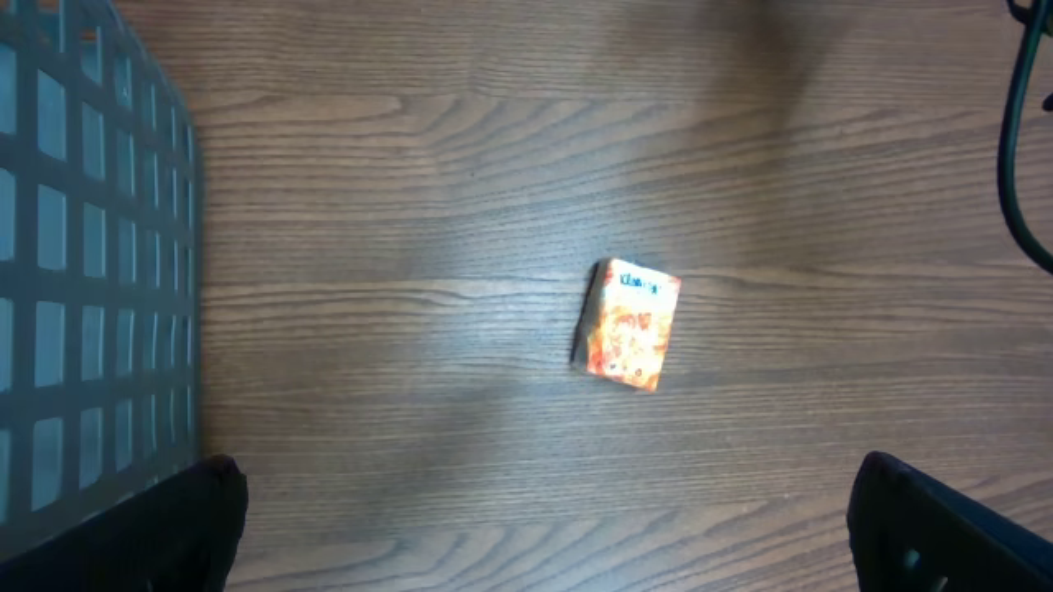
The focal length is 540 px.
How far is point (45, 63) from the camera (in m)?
0.17
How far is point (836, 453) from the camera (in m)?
0.38
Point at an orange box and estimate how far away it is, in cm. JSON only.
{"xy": [630, 305], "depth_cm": 33.6}
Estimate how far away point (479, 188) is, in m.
0.35
